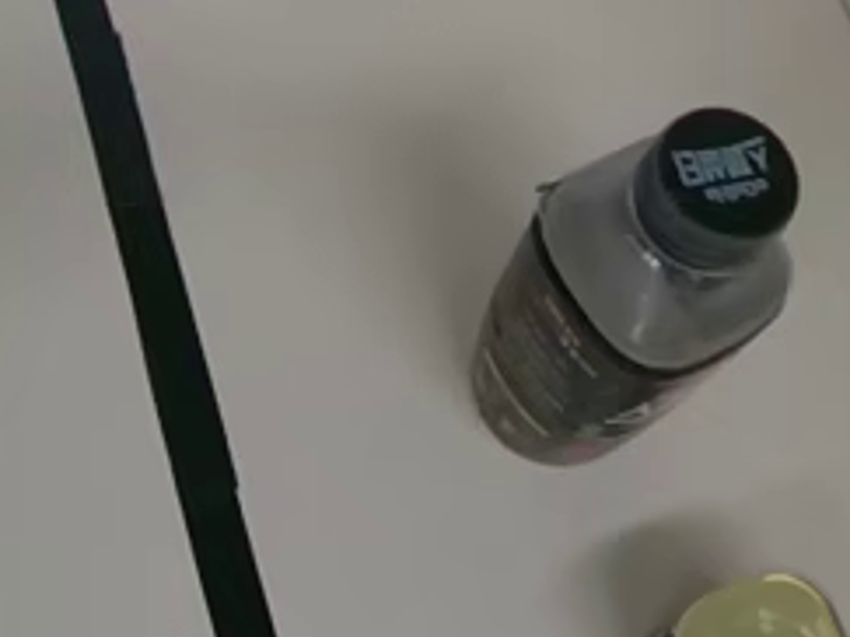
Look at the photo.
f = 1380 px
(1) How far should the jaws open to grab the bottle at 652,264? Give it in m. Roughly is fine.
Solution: 0.07 m
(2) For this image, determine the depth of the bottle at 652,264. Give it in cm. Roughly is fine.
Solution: 36 cm
